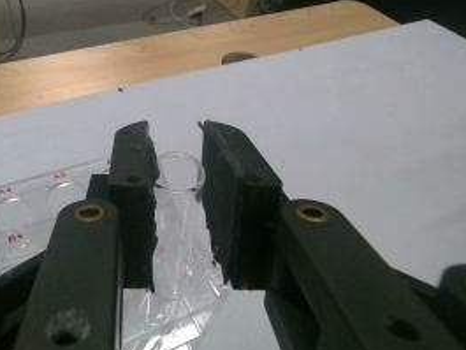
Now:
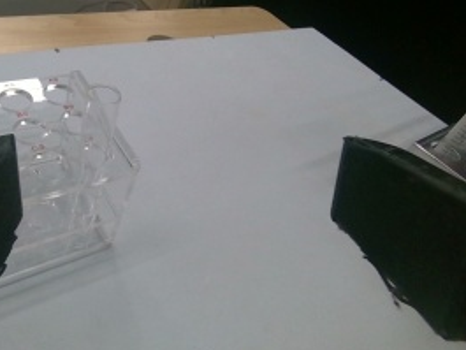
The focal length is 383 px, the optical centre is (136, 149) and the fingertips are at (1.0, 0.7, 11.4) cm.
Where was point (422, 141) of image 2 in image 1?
out of view
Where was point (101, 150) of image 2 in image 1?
[176, 267]
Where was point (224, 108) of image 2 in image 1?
[324, 144]
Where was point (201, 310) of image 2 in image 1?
out of view
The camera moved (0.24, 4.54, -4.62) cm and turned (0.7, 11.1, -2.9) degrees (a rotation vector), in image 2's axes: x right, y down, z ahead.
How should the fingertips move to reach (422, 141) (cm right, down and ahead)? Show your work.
Match in image 1: out of view, so can't triangulate
Depth ≈ 26.3 cm
Right of the camera ≈ 19.9 cm
Down from the camera ≈ -0.6 cm
Offset = (right, down, depth) − fingertips = (19.9, -0.6, 26.3) − (1.0, 0.7, 11.4) = (18.9, -1.3, 14.9) cm
Between the fingers? no
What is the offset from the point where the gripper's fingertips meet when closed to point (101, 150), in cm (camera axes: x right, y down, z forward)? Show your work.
Match in image 1: (176, 267)
Lens distortion: small
Without the rotation = (176, 267) rotated by (-0.7, -11.1, 2.9) degrees = (95, 272)
Parallax in y = 272 − 150 = 122 px
Pixels from centre = 272 − 149 = 123 px
Depth = (focal length × move down − pixels from centre × move ahead) / parallax = (383 × 4.54 − 123 × (-4.62)) / 122 = (1738.82 − (-568.26)) / 122 = 2307.08 / 122 = 18.9 cm
Right of the camera = (x − centre x) × depth / focal length = (101 − 136) × 18.9 / 383 = -1.7 cm
Down from the camera = (y − centre y) × depth / focal length = (150 − 149) × 18.9 / 383 = 0.0 cm
Offset = (right, down, depth) − fingertips = (-1.7, 0.0, 18.9) − (1.0, 0.7, 11.4) = (-2.7, -0.7, 7.5) cm
Between the fingers? no
